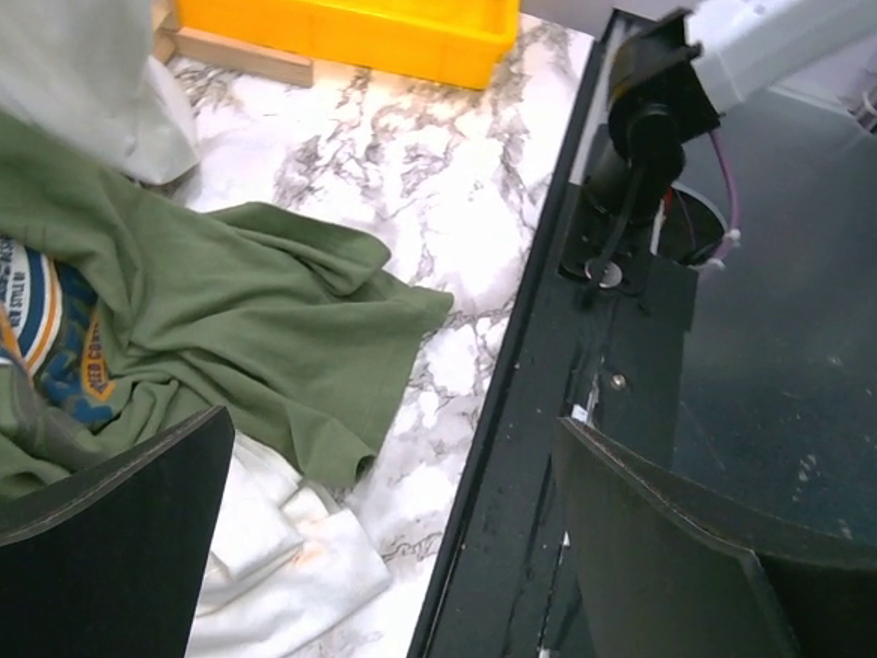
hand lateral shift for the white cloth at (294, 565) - 5.8 centimetres left
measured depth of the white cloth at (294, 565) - 32.6 centimetres
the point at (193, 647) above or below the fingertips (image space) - below
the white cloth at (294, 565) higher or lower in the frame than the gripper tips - lower
